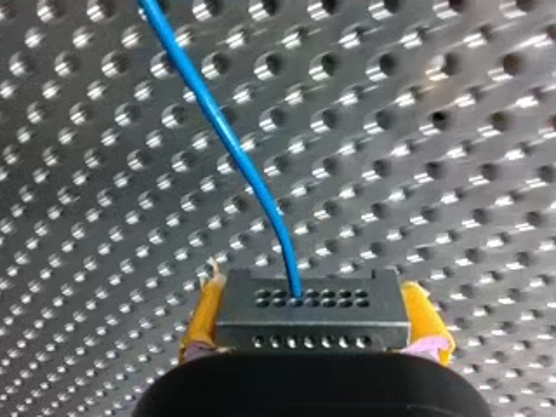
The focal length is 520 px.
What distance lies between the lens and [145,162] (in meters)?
0.228

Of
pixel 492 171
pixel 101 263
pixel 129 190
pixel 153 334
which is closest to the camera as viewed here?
pixel 492 171

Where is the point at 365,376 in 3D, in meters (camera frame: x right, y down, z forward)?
(0.014, 0.026, 0.080)

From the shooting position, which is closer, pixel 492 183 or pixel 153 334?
pixel 492 183

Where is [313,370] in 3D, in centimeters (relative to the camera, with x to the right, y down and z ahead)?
(0.6, 2.6, 8.2)

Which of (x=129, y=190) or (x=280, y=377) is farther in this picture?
(x=129, y=190)

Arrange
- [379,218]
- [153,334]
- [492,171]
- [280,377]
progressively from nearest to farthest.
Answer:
[280,377], [492,171], [379,218], [153,334]

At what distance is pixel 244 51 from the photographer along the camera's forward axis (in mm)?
188

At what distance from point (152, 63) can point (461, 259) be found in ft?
0.485

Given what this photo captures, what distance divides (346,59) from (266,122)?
3.9cm

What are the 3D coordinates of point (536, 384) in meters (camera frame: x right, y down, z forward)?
(0.129, 0.088, 0.254)

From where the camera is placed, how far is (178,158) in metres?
0.222

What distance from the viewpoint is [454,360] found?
253 millimetres

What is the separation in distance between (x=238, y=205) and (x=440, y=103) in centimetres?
9.5

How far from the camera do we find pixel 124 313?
28.8 centimetres

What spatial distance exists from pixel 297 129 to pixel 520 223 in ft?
0.312

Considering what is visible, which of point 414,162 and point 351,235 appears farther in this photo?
point 351,235

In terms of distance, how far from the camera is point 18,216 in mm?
262

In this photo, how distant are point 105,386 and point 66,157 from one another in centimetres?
16.9

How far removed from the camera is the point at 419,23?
16.9 cm

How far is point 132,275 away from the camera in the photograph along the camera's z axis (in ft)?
0.882

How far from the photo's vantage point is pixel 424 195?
20.5cm

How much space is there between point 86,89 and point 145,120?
0.025 meters
